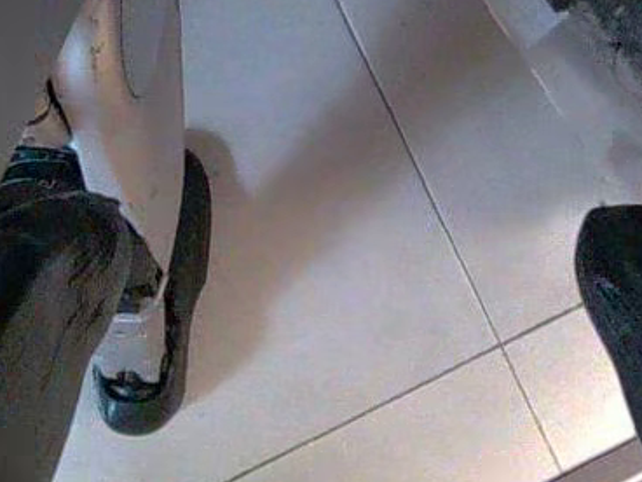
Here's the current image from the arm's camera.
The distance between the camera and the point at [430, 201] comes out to 566 millimetres.
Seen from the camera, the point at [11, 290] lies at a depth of 72 millimetres.
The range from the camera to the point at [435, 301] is 582 millimetres.
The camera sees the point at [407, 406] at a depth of 593 millimetres.
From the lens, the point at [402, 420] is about 595 millimetres away.
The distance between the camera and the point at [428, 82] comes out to 542 millimetres.
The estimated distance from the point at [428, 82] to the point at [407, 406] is 261 millimetres.
